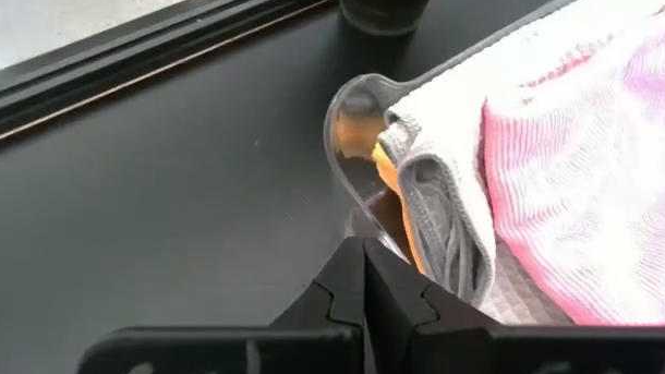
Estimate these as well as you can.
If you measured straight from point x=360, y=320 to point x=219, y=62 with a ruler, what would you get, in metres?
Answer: about 0.254 m
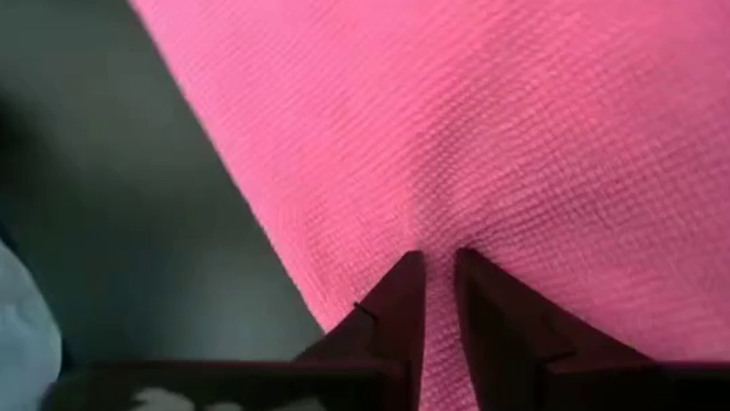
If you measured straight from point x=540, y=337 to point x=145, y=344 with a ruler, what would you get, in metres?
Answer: about 0.190 m
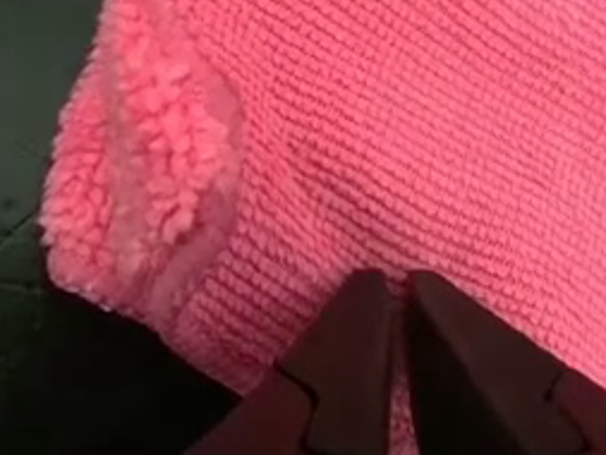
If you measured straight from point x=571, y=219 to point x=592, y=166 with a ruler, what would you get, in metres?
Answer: about 0.011 m
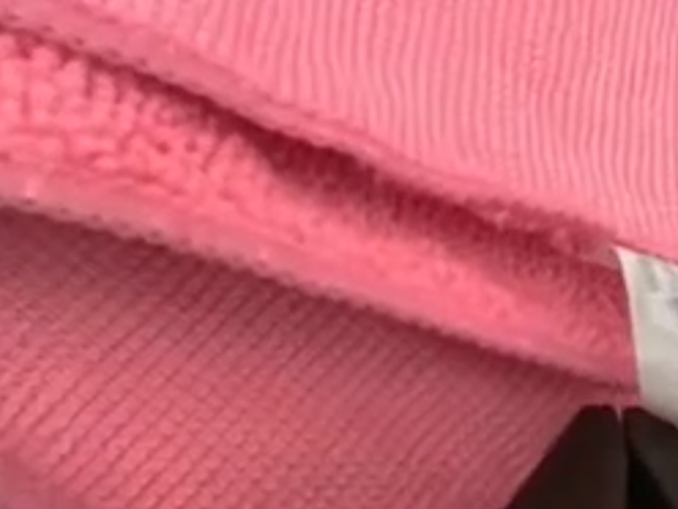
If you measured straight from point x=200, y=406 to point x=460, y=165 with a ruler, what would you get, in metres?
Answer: about 0.041 m
